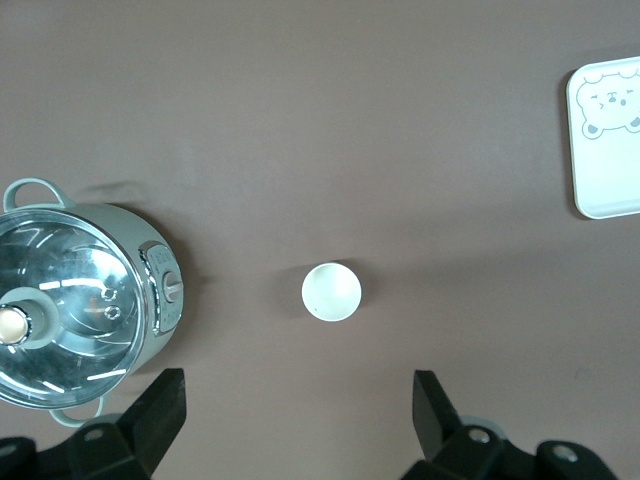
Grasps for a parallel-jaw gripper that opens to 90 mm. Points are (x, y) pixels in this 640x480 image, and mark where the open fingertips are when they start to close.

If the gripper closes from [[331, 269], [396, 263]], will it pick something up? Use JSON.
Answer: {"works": false, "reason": "slips"}

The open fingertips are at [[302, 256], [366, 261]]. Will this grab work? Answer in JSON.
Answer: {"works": false, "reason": "slips"}

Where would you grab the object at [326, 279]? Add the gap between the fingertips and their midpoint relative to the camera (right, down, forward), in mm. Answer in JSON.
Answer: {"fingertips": [[299, 289], [362, 283]], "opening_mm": 90, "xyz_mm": [11, 60, 549]}

